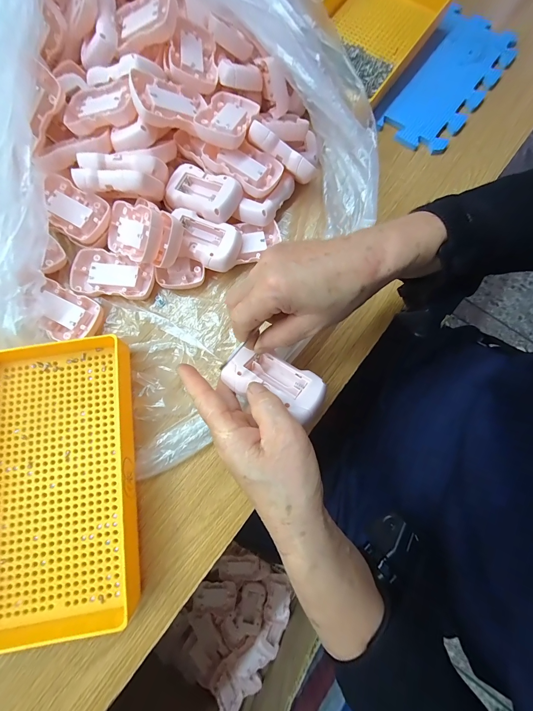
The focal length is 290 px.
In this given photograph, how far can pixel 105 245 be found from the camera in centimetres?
33.7

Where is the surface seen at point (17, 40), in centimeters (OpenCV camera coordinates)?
(-24.2, -30.5, 27.8)

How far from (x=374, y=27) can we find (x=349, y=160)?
1.188 feet

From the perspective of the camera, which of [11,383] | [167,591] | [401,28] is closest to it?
[167,591]

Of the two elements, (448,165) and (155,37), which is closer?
(155,37)

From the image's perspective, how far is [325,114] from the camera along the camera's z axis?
298 millimetres

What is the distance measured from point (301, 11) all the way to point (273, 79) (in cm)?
7.2

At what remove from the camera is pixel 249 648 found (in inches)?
24.09

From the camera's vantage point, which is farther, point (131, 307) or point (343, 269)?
point (131, 307)

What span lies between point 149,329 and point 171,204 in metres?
0.152

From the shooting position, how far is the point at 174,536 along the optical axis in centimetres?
27.4

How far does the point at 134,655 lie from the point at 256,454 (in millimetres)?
234

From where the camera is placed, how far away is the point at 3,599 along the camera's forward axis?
0.248m

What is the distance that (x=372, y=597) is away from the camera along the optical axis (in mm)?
190

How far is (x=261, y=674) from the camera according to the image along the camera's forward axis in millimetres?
622

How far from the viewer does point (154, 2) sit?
0.321 m

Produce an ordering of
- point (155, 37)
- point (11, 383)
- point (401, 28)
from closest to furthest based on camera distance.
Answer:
1. point (11, 383)
2. point (155, 37)
3. point (401, 28)

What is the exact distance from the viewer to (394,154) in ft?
1.296

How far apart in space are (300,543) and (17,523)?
0.266m

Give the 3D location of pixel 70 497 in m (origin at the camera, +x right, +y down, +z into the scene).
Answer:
(-0.183, 0.133, 0.268)

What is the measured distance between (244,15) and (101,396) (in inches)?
15.58

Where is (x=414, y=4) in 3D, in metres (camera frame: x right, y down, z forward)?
(0.230, -0.545, 0.444)

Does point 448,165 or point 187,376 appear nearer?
point 187,376
